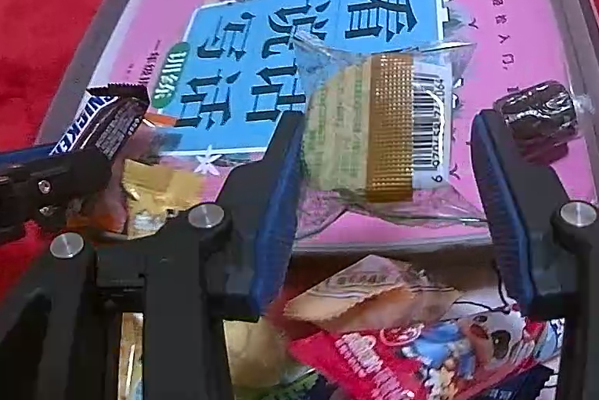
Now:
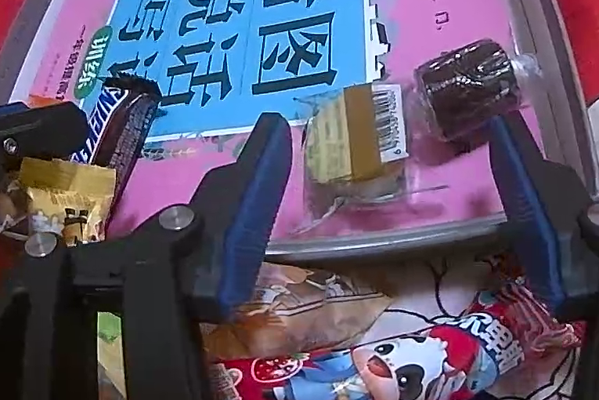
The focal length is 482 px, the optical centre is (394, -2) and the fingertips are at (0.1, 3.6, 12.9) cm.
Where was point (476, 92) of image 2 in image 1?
[544, 124]
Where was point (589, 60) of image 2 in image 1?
out of view
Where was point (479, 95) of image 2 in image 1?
[546, 126]
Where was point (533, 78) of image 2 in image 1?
[586, 114]
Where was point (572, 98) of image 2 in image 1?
out of view
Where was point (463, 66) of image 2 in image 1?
[534, 102]
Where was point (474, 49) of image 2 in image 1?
[543, 89]
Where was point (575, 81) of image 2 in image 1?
out of view
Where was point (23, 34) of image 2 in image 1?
[98, 42]
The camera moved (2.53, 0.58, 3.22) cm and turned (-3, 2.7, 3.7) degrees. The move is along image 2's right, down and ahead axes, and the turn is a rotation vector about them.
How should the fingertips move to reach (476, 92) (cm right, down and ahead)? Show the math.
Same point in image 1: (544, 124)
Lens distortion: too large to triangulate
Estimated depth ≈ 14.3 cm
Right of the camera = (x - centre x) × depth / focal length = (476 - 394) × 14.3 / 482 = 2.4 cm
Down from the camera = (y - centre y) × depth / focal length = (92 - (-2)) × 14.3 / 482 = 2.8 cm
Offset = (right, down, depth) - fingertips = (2.4, 2.8, 14.3) - (0.1, 3.6, 12.9) = (2.3, -0.8, 1.4) cm
Would the fingertips close on that exact spot? no
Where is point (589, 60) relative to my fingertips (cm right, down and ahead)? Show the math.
Same point in image 1: out of view, so can't triangulate
Estimated depth ≈ 16.4 cm
Right of the camera ≈ 7.1 cm
Down from the camera ≈ 2.2 cm
Offset = (right, down, depth) - fingertips = (7.1, 2.2, 16.4) - (0.1, 3.6, 12.9) = (7.0, -1.4, 3.5) cm
Would the fingertips close on that exact spot? no
